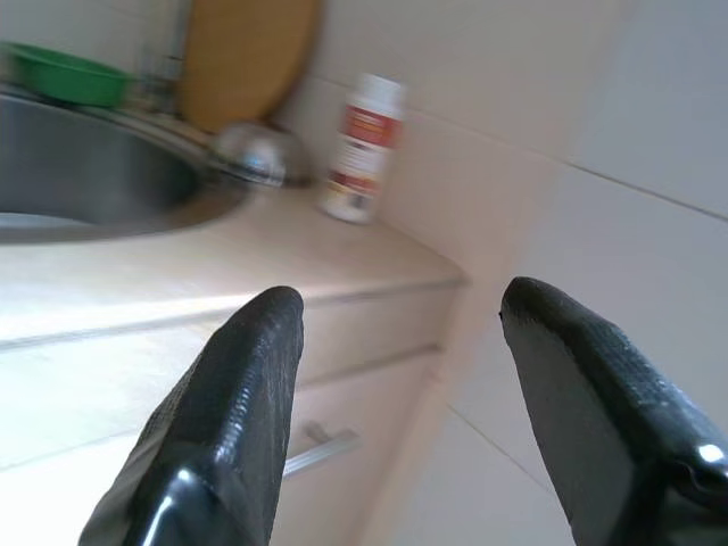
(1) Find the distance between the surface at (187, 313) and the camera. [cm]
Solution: roughly 23.5 centimeters
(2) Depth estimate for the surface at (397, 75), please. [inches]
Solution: roughly 19.6 inches
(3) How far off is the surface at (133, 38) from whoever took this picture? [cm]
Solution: roughly 68.7 centimeters
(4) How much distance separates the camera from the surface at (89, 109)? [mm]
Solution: roughly 564 millimeters
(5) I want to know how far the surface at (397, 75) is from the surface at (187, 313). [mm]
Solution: roughly 371 millimeters
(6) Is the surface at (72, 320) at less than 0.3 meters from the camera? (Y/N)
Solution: Y
